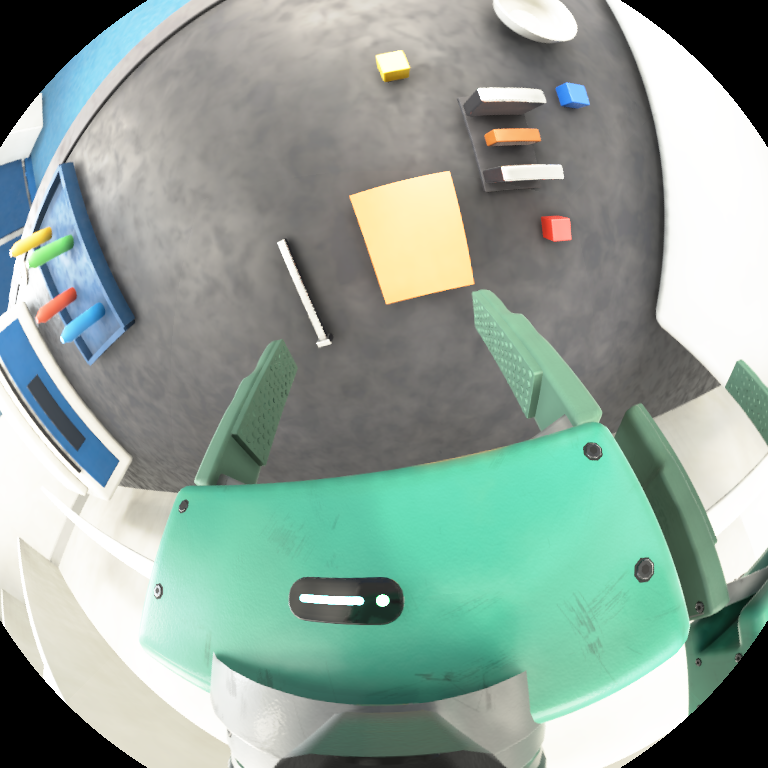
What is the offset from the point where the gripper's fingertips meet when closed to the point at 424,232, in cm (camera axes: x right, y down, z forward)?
(4.6, -13.1, 11.0)

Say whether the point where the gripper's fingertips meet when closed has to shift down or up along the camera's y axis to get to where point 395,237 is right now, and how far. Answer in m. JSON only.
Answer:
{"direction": "up", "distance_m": 0.127}

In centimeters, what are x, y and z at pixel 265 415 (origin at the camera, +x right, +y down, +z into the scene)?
(-5.2, 1.4, 11.2)

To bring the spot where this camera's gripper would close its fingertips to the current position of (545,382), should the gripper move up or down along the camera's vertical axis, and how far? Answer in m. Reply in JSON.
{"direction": "down", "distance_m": 0.028}

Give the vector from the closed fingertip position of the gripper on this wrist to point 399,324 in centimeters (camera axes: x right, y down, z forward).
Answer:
(2.5, -5.7, 23.8)

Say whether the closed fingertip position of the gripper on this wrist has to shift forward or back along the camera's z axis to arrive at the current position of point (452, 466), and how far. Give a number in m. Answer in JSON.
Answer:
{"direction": "back", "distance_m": 0.097}

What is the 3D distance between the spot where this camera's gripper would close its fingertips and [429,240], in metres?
0.178

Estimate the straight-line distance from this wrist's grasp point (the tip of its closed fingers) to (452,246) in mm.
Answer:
186

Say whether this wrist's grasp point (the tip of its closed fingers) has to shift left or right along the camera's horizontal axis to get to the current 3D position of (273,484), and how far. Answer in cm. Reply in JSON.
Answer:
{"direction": "left", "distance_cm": 2.1}

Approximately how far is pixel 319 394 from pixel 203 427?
34.2cm

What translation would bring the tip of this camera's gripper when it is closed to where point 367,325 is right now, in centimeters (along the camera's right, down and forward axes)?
(-2.0, -5.6, 24.0)

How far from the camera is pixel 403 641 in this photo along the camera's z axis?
2.6 centimetres

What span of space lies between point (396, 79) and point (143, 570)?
2.347ft

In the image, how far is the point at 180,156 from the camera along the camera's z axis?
0.205 metres

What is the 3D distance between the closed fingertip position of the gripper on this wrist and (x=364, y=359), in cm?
27.9

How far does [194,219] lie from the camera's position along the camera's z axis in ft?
0.888

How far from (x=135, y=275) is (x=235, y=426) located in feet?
1.598

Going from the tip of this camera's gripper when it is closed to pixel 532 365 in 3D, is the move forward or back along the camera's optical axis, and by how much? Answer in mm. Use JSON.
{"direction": "back", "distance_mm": 65}

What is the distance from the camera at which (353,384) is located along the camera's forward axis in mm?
453

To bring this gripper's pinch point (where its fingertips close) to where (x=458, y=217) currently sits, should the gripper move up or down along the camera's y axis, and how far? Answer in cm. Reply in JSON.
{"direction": "up", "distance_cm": 14.6}
